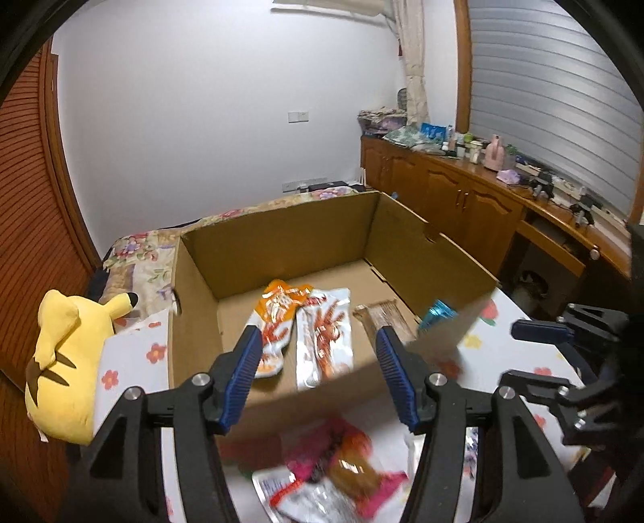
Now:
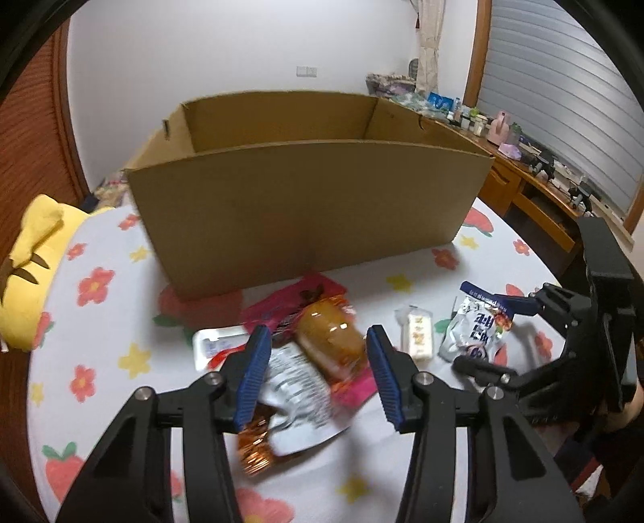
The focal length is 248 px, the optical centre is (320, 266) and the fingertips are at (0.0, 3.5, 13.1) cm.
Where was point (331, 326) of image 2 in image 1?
[354, 472]
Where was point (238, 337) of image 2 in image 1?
[285, 477]
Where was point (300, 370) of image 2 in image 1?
[333, 498]
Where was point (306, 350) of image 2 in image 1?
[337, 484]
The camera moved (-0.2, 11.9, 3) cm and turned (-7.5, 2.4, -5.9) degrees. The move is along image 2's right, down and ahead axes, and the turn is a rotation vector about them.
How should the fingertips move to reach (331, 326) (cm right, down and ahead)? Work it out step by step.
In image 1: (354, 472)
Lens distortion: too large to triangulate
Depth by eye ≈ 14.9 cm
Right of the camera = (x - centre x) · depth / focal length = (331 - 320) · 14.9 / 248 = 0.7 cm
Down from the camera = (y - centre y) · depth / focal length = (326 - 266) · 14.9 / 248 = 3.6 cm
From the fingertips = (right, down, depth) - fingertips = (0.7, 3.6, 14.9) - (0.0, 3.5, 13.1) = (0.7, 0.1, 1.8) cm
If I closed now, would that point be between the fingertips? no
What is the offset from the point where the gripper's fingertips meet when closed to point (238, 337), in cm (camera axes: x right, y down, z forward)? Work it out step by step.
In image 1: (285, 477)
Lens distortion: too large to triangulate
Depth by eye ≈ 15.8 cm
Right of the camera ≈ -5.6 cm
Down from the camera ≈ 4.8 cm
From the fingertips = (right, down, depth) - fingertips = (-5.6, 4.8, 15.8) - (0.0, 3.5, 13.1) = (-5.6, 1.3, 2.7) cm
If I closed now, would that point be between the fingertips? no
